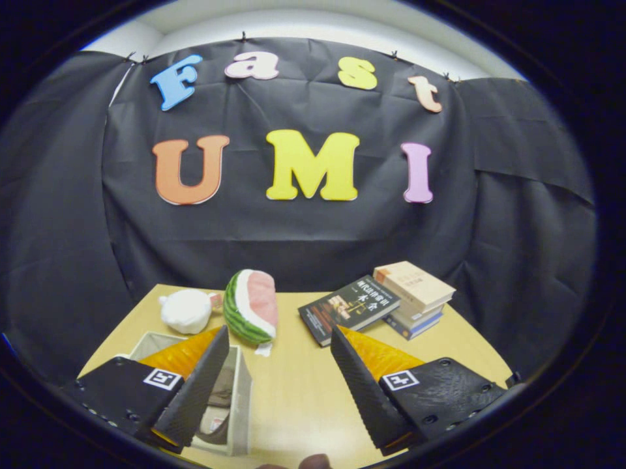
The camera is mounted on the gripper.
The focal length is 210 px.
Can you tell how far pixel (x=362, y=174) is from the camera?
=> About 78.5cm
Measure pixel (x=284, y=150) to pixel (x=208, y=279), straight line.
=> About 65.9cm
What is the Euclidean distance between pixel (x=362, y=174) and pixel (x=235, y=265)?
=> About 65.0cm
